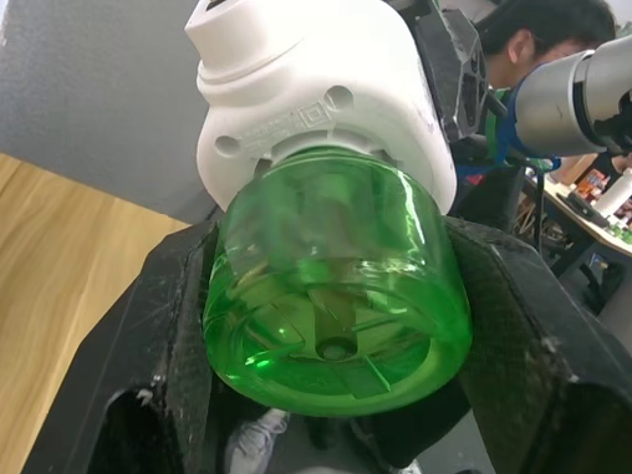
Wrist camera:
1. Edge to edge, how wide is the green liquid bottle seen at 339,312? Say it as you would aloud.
Four centimetres
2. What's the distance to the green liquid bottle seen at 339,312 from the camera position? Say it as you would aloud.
Seven centimetres
